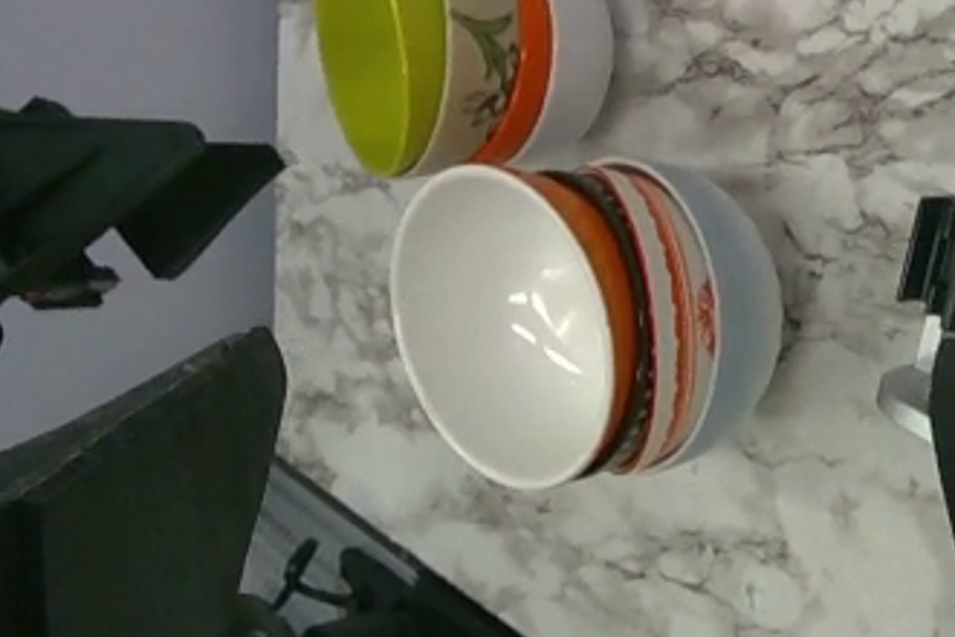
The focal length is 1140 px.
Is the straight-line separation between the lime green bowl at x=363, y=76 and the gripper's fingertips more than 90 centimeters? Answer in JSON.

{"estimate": false}

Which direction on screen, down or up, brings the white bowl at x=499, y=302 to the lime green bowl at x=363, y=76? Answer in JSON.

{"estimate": "up"}

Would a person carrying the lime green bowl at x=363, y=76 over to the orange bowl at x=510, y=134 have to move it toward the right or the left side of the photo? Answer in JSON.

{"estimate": "right"}

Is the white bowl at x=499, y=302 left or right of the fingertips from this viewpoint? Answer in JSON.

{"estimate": "left"}

